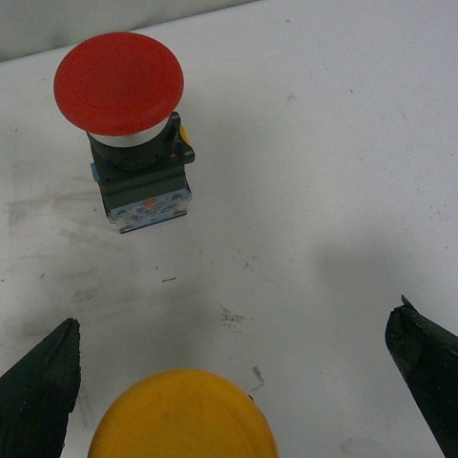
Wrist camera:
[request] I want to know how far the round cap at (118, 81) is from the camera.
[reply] It's about 11.1 cm away.
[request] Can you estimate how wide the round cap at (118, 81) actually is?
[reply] I'd estimate 3.7 cm.
